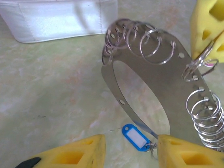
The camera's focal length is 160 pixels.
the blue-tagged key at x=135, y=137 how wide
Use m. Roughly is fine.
That'd be about 0.02 metres.
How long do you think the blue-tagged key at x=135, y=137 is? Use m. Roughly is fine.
Maybe 0.05 metres.
